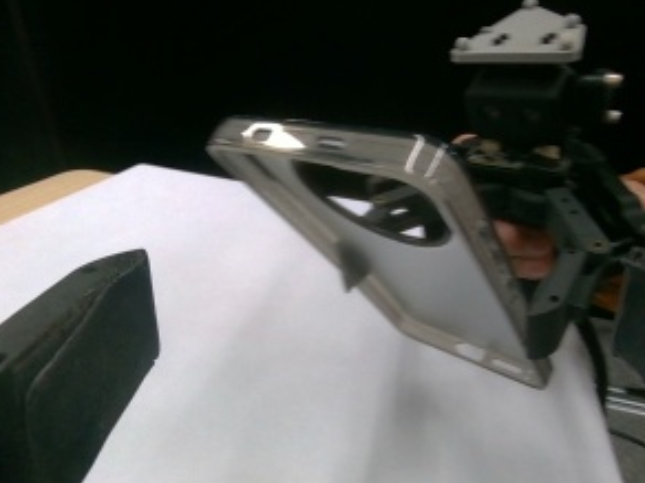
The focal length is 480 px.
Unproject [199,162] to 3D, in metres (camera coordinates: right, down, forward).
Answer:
(-0.358, -0.234, 1.413)

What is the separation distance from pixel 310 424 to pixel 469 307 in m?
0.13

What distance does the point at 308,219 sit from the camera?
0.19 metres

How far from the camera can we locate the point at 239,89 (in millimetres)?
1271

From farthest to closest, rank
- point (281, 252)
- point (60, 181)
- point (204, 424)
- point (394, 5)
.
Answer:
point (394, 5) → point (60, 181) → point (281, 252) → point (204, 424)

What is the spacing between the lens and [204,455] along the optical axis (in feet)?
0.78

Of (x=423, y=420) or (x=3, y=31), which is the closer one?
(x=423, y=420)

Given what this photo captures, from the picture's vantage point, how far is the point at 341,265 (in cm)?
21.2

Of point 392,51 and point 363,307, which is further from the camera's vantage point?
point 392,51

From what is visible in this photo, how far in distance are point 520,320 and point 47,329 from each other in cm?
13.6

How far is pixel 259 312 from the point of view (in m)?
0.35

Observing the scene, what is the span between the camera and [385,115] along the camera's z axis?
1156mm

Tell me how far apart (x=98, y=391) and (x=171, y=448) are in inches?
7.40

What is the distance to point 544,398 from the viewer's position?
287mm

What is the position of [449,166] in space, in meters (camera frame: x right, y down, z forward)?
(0.027, -0.016, 0.099)

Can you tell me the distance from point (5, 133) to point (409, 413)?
4.648 ft

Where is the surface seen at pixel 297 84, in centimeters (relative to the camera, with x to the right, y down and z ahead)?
(-6.3, -39.7, 120.9)

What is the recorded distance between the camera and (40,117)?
1.36 metres

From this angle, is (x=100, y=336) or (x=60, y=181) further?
(x=60, y=181)

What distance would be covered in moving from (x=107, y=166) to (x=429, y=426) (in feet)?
4.89

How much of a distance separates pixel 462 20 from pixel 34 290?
966 mm

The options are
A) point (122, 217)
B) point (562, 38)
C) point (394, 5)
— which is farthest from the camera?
point (394, 5)

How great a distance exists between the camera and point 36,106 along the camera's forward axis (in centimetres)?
134.5
